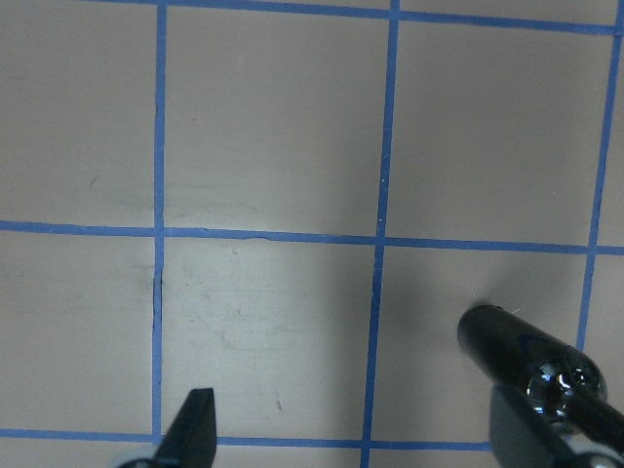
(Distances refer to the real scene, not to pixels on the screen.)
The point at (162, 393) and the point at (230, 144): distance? Going straight from the point at (162, 393) to the point at (230, 144) covers 29.0 centimeters.
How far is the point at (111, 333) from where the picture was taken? The distance from the camera to the point at (111, 333) is 50.1 centimeters.
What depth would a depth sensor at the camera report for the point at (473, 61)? From the lens, the point at (473, 61) is about 48.2 centimeters away.
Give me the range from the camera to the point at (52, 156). The point at (52, 156) has a depth from the camera of 47.7 centimeters.
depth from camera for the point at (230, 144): Measured from the camera, the point at (230, 144) is 48.3 centimeters away.
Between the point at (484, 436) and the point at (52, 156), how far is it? Measured point to point, the point at (52, 156) and the point at (484, 436) are 57.9 centimeters apart.
